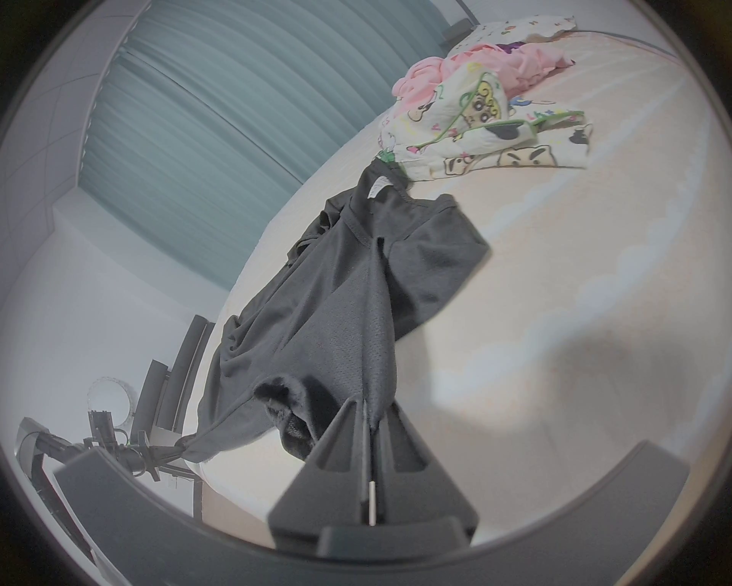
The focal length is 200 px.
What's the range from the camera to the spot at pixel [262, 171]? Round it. 132 centimetres, roughly.
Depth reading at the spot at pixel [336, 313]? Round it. 13 centimetres or so.
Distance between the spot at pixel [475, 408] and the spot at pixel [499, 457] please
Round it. The distance is about 2 centimetres.
